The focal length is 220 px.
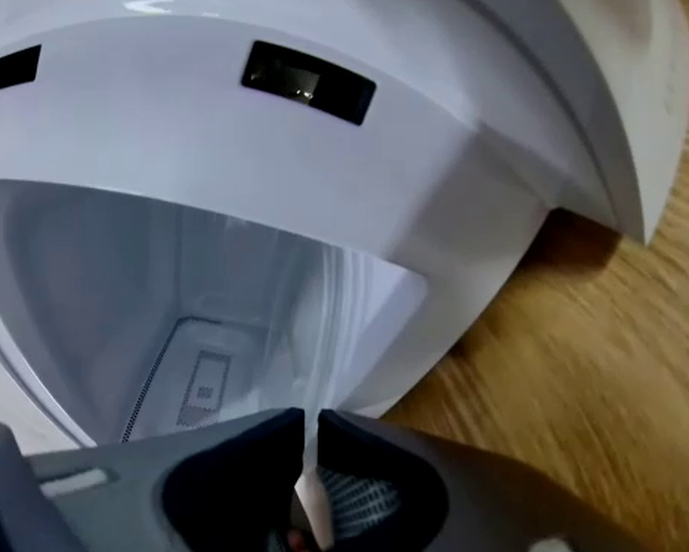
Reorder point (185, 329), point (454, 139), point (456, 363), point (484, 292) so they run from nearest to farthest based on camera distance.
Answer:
1. point (454, 139)
2. point (484, 292)
3. point (456, 363)
4. point (185, 329)

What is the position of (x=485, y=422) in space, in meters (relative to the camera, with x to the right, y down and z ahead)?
(0.059, 0.057, 0.073)

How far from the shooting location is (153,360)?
0.728ft

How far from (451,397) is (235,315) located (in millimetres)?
349

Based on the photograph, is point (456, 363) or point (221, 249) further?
point (221, 249)

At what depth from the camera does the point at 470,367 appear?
0.09 m

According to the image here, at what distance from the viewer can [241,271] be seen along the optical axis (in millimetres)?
309

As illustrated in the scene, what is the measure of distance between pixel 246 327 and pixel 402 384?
0.34 m

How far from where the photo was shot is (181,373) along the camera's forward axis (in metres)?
0.25

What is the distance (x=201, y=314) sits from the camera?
32.8 centimetres

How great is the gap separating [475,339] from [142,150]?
127 millimetres

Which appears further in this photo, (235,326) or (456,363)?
(235,326)

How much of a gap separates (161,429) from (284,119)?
1.045 feet

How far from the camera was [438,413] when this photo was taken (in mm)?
94

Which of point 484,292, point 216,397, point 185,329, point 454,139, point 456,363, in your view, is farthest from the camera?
point 185,329

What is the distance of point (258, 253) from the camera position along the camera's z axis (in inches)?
11.86

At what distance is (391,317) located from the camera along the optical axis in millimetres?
76

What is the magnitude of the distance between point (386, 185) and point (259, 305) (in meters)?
0.34

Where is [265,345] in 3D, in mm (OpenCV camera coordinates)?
(-131, 116, 343)

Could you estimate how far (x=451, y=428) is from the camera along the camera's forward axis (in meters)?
0.09

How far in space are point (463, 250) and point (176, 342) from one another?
38.0 cm

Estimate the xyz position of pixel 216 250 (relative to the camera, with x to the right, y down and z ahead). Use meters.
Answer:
(-0.178, -0.039, 0.282)

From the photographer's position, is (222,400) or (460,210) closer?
(460,210)
